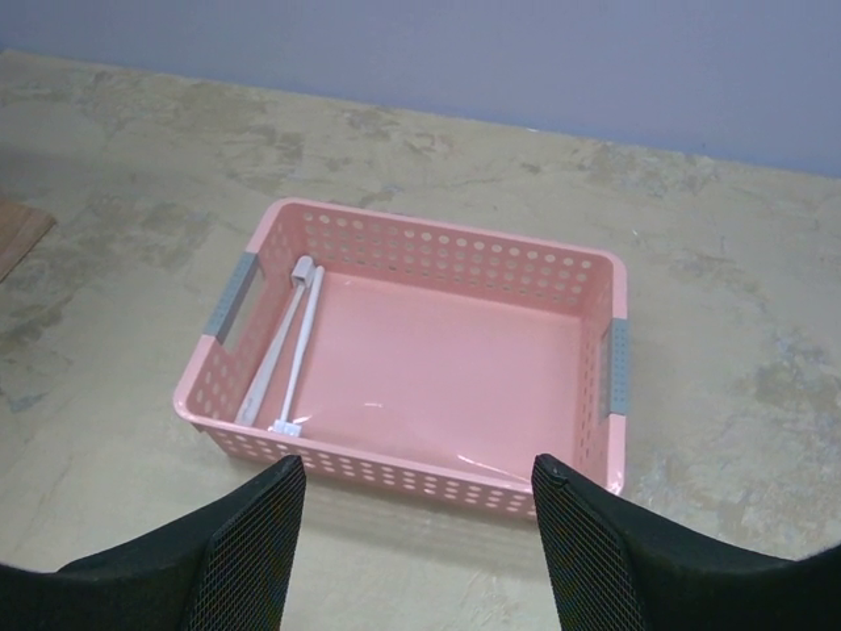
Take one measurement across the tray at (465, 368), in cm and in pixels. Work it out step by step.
Real span ~ 29.6 cm
Edge pixels: (209, 323), (626, 395)
Apparent span = sqrt((626 - 209)**2 + (395 - 323)**2) = 423 px
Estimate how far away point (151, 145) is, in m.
0.641
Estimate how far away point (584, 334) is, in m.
0.499
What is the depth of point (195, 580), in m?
0.071
